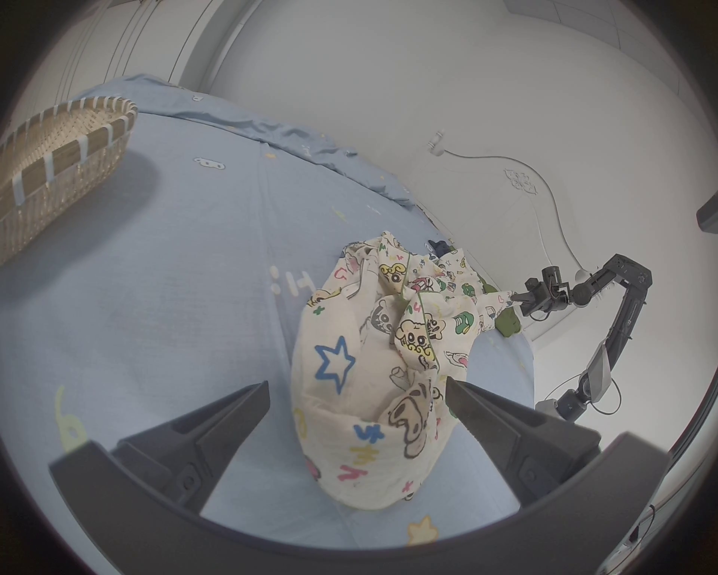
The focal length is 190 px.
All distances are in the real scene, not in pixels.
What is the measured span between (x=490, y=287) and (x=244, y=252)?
26.71 inches

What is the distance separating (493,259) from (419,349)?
3.347ft

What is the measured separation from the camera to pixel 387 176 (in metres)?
0.835

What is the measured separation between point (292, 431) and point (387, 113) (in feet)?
6.754

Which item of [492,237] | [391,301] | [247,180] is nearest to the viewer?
[391,301]

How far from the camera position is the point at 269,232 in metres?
0.204

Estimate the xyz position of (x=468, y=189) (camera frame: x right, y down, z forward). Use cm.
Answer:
(66.7, -59.9, 100.7)

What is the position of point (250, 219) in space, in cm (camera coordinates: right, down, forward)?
(-12.4, -7.8, 19.8)

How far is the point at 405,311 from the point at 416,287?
4.3cm

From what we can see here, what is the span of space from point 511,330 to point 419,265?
1.446ft

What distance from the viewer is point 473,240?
39.39 inches

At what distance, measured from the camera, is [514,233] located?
32.59 inches

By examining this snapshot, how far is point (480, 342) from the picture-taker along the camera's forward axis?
35.7cm

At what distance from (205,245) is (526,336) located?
1.200 m

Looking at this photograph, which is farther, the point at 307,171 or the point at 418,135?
the point at 418,135

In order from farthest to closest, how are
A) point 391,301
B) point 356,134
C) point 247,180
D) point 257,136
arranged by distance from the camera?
1. point 356,134
2. point 257,136
3. point 247,180
4. point 391,301

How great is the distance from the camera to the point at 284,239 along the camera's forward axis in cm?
21.2

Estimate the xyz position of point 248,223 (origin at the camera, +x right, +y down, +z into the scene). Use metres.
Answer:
(-0.123, -0.071, 0.192)

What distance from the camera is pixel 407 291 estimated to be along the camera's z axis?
0.216m

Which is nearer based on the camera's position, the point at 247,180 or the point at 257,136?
the point at 247,180

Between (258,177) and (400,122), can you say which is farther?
(400,122)

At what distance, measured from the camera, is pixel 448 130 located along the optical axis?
1079mm

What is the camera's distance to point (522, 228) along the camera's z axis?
796mm
